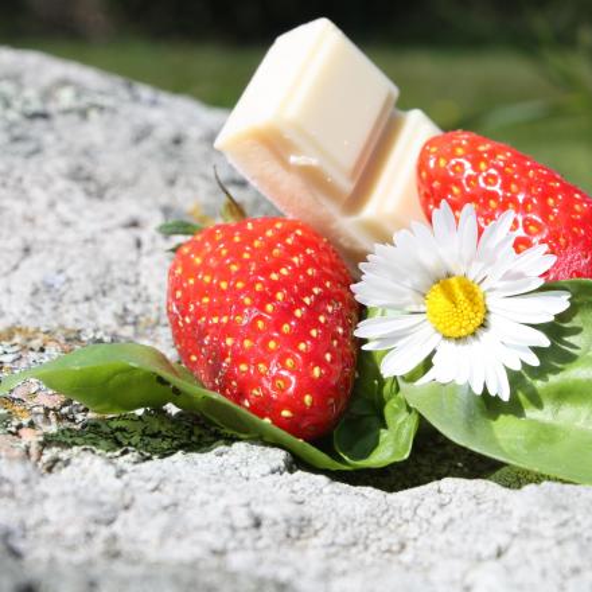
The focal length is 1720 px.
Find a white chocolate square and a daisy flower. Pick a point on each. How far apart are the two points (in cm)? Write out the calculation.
White chocolate square: pixel (328, 140), depth ≈ 21.0 cm
Daisy flower: pixel (456, 302), depth ≈ 19.6 cm
Offset in the image plane ≈ 2.5 cm
Depth offset = 21.0 - 19.6 = 1.4 cm
Straight-line distance = √(offset in the image plane² + depth offset²) = √(2.5² + 1.4²) = 2.9 cm
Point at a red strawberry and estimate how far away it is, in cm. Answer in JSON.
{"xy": [534, 207], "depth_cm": 20.3}
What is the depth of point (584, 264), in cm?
20.2
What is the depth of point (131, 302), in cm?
23.5
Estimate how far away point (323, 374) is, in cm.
19.5
